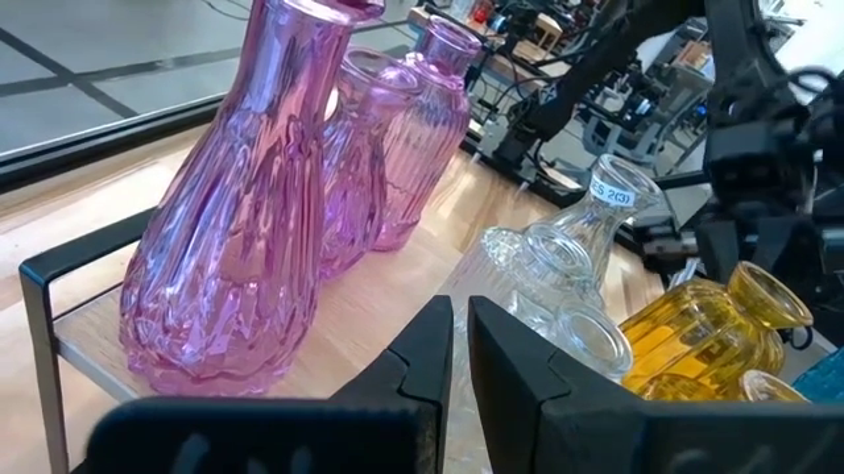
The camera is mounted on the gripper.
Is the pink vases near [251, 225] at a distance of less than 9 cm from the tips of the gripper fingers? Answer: yes
